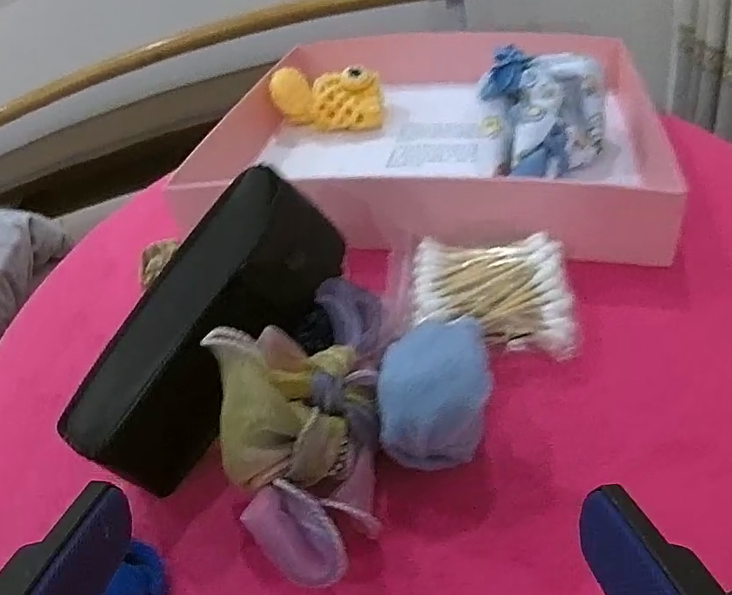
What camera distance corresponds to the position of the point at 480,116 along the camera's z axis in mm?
386

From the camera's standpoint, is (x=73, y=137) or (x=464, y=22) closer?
(x=464, y=22)

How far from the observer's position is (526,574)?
15.7 centimetres

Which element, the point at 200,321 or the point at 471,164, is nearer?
the point at 200,321

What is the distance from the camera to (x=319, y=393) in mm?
182

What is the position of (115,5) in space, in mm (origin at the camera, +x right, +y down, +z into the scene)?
(-693, -836, 1244)

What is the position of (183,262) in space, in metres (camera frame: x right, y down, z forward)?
(-0.070, -0.014, 0.198)

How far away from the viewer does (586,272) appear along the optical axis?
0.26 meters

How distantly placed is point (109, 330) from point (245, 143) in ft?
0.56

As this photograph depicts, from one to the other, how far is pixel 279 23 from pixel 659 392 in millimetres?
1139

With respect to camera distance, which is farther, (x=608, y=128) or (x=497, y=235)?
(x=608, y=128)

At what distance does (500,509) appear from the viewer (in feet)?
0.58

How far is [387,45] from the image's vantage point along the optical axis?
0.43 meters

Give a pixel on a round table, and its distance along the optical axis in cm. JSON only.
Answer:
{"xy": [664, 469], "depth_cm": 17.5}

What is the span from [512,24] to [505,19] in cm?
2.5

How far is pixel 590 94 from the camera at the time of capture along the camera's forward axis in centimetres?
29.4

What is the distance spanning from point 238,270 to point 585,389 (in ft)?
0.48

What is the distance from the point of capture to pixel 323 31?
139.8 cm
